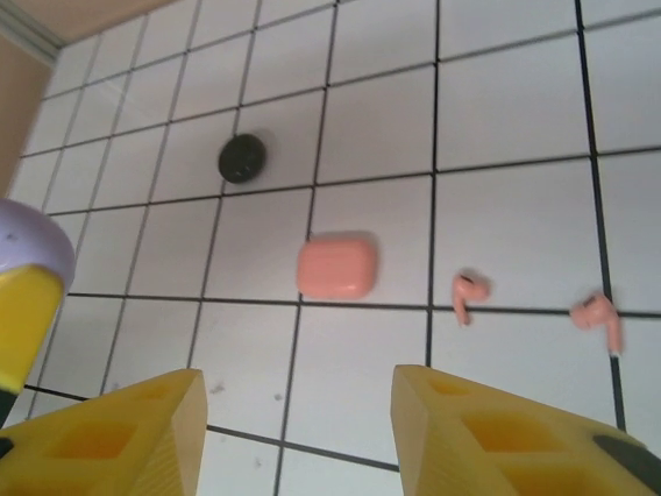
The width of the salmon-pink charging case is six centimetres.
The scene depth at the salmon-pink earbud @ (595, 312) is twenty-five centimetres.
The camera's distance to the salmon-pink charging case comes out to thirty-three centimetres.
